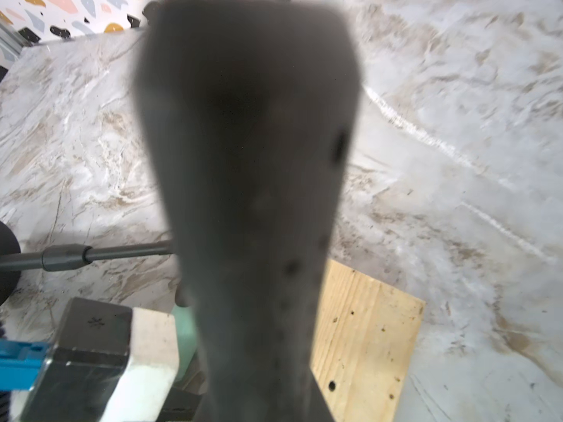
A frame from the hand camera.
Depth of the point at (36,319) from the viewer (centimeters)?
27.7 centimeters
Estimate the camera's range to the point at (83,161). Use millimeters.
354 millimeters
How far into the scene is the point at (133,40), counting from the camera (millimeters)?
444 millimeters
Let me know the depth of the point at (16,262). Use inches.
9.5 inches
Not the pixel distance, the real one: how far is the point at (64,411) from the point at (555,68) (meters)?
0.423 meters
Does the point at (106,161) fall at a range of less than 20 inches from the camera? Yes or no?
Yes
